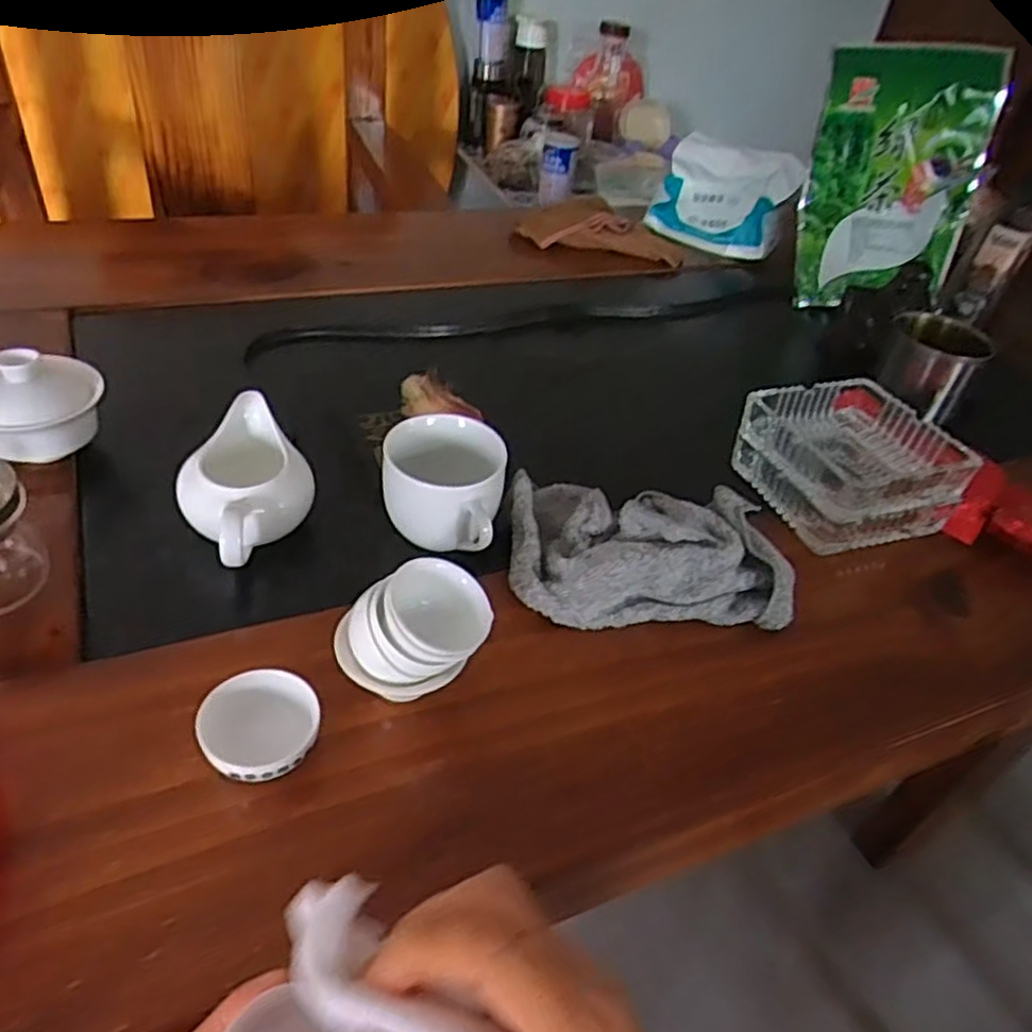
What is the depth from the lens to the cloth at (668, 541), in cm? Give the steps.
Edges: (510, 548), (794, 572)
Physical span parallel to the image plane ≈ 18.4 cm
Span in pixels = √((794 - 510)² + (572 - 548)²) = 285 px
Focal length ≈ 770 px
Depth = focal length × physical span / span in pixels = 770 × 18.4 / 285 = 49.7 cm
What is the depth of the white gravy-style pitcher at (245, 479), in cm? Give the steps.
Edges: (224, 414), (301, 524)
Physical span parallel to the image plane ≈ 8.4 cm
Span in pixels = √((301 - 224)² + (524 - 414)²) = 134 px
Depth = focal length × physical span / span in pixels = 770 × 8.4 / 134 = 48.3 cm
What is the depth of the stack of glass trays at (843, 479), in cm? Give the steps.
Edges: (731, 461), (984, 462)
Physical span parallel to the image plane ≈ 18.7 cm
Span in pixels = √((984 - 731)² + (462 - 461)²) = 253 px
Depth = focal length × physical span / span in pixels = 770 × 18.7 / 253 = 56.9 cm
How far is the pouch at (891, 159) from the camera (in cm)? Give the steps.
Edges: (897, 42), (836, 307)
Physical span parallel to the image plane ≈ 28.5 cm
Span in pixels = √((897 - 836)² + (307 - 42)²) = 272 px
Depth = focal length × physical span / span in pixels = 770 × 28.5 / 272 = 80.7 cm
